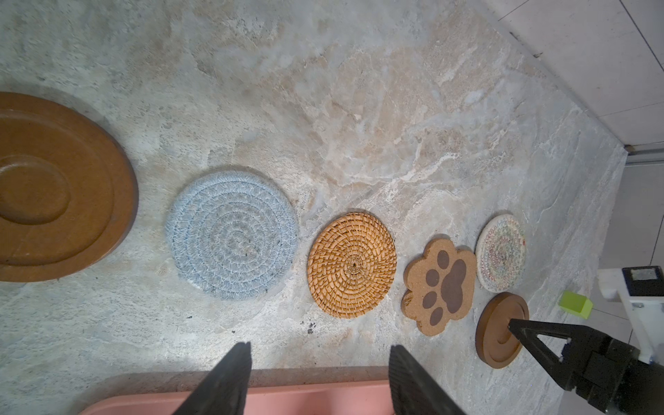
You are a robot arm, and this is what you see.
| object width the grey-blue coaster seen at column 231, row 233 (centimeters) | 10.5 |
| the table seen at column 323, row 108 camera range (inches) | 8.6 |
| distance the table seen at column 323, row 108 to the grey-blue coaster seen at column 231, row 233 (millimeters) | 136 |
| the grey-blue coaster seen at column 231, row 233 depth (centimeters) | 19.7 |
